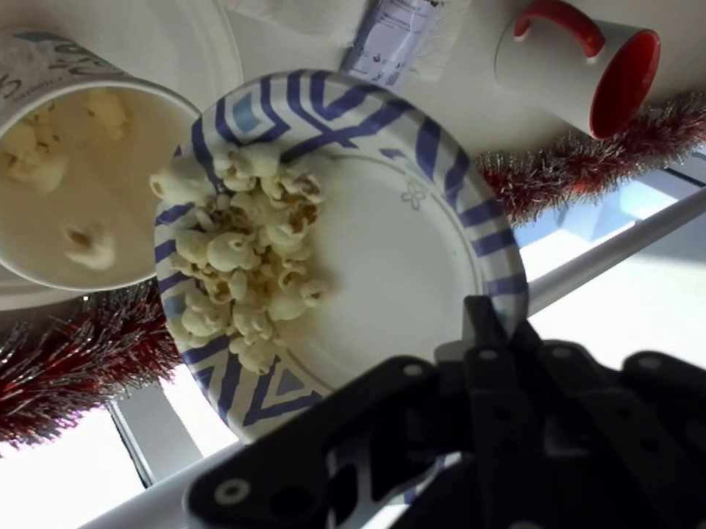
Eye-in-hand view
The distance from the camera to the spot at column 596, row 87 is 39.4 centimetres.
From where the picture was taken, the popcorn seen at column 246, row 257 is about 20.2 centimetres away.
Of the two, the spot at column 248, row 292 and the spot at column 130, row 120, the one nearest the camera is the spot at column 248, row 292.
In this image, the depth of the spot at column 93, row 434 is roughly 55.4 centimetres.
The distance from the spot at column 109, row 385 to the popcorn seen at column 246, row 257 is 20.1 centimetres.
